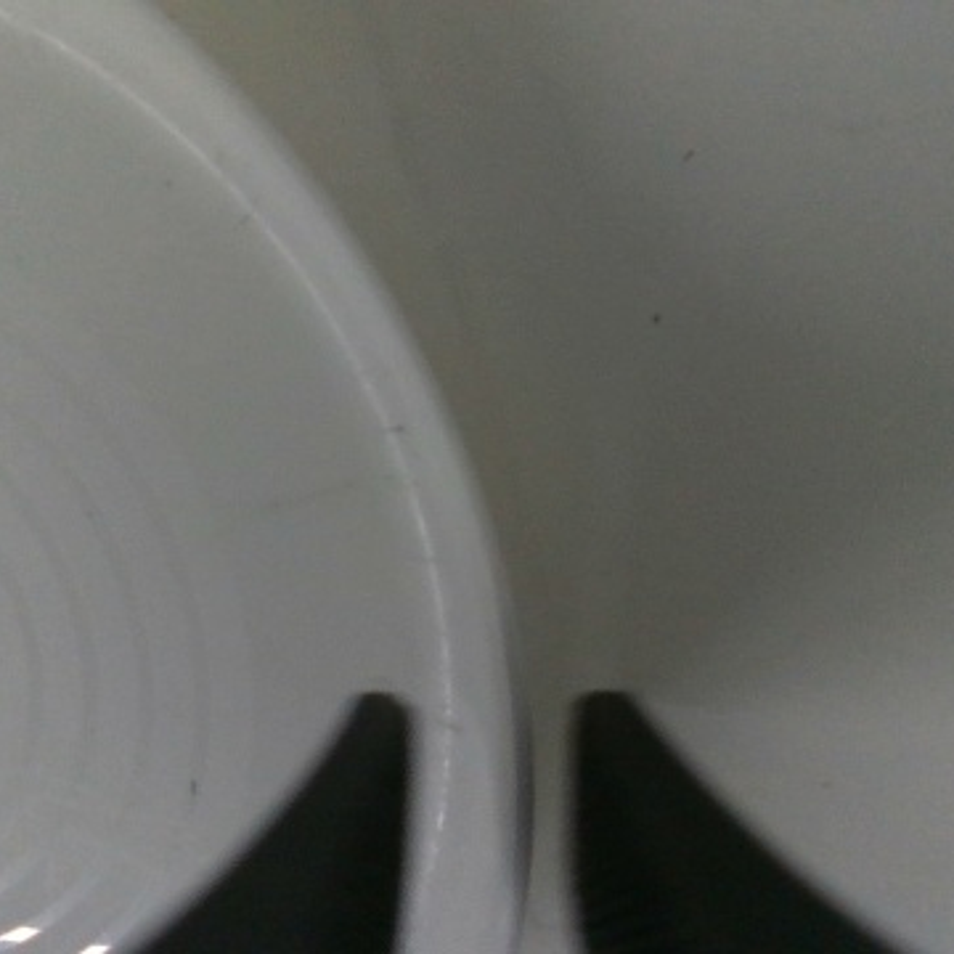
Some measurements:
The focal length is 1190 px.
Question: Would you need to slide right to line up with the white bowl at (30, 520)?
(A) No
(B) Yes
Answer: A

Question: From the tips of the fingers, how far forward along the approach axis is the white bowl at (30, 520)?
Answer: 1.9 centimeters

